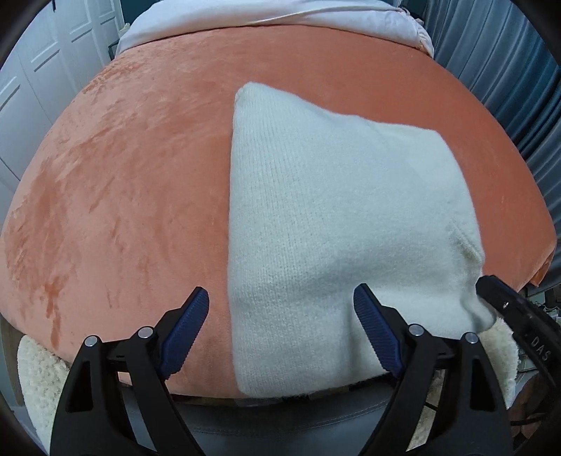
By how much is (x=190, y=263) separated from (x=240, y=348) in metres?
0.08

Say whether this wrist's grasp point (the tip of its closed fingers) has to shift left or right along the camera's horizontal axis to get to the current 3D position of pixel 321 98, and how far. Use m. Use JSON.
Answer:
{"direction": "right", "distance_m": 0.065}

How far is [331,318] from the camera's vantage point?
0.12 meters

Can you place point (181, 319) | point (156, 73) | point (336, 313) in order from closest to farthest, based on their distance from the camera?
point (181, 319), point (336, 313), point (156, 73)

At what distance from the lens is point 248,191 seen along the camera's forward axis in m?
0.14

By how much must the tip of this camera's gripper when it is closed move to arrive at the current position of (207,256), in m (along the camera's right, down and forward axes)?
(-0.059, -0.013, 0.035)

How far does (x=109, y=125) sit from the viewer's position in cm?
23.6

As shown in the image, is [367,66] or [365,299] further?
[367,66]

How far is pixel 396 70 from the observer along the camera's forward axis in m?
0.46

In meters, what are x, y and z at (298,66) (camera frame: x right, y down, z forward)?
(0.035, -0.333, 0.349)

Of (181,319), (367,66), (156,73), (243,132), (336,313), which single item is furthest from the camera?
(367,66)

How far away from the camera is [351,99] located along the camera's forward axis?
309 millimetres

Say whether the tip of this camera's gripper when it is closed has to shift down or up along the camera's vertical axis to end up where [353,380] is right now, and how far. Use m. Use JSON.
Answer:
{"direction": "down", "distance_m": 0.064}

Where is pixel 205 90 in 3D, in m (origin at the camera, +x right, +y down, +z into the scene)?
(-0.122, -0.224, 0.280)

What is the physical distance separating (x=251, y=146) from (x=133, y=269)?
0.468 feet

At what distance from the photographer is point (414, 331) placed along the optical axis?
0.07m

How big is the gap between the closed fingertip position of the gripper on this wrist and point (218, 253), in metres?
0.06

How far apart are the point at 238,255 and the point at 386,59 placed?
31.98 inches

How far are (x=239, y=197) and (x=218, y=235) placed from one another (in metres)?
0.05

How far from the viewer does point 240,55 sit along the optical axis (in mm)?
360

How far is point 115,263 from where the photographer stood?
151 mm

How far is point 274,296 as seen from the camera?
113 millimetres

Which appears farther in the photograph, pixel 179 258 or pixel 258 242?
pixel 179 258

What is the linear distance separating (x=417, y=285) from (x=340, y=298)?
0.234ft

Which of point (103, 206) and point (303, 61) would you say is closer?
point (103, 206)

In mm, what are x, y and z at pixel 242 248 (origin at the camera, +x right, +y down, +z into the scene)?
(-23, 11, 127)

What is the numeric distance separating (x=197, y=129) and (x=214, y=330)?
225 mm
